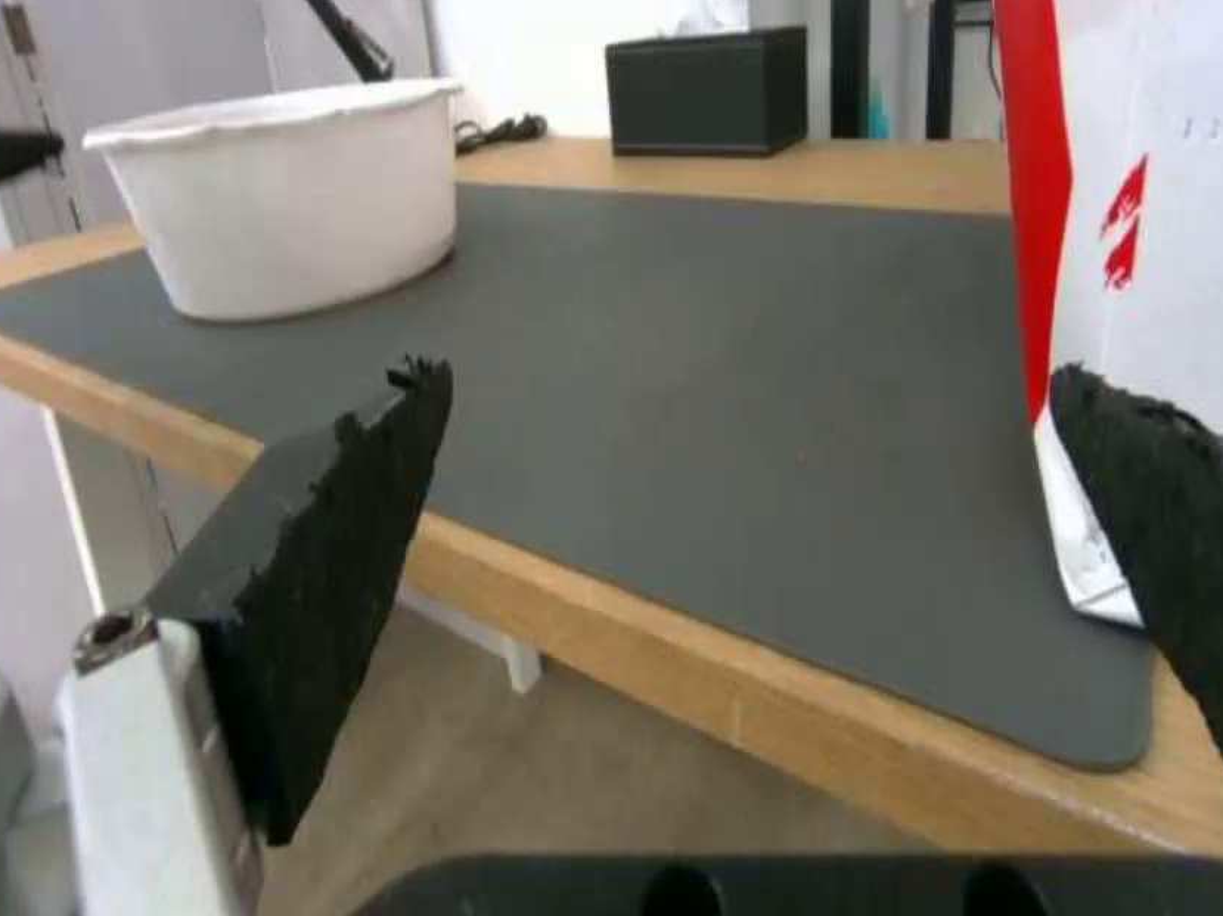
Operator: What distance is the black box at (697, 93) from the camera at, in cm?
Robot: Looks like 78.7 cm.
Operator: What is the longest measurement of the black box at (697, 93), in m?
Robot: Around 0.227 m, longest side.
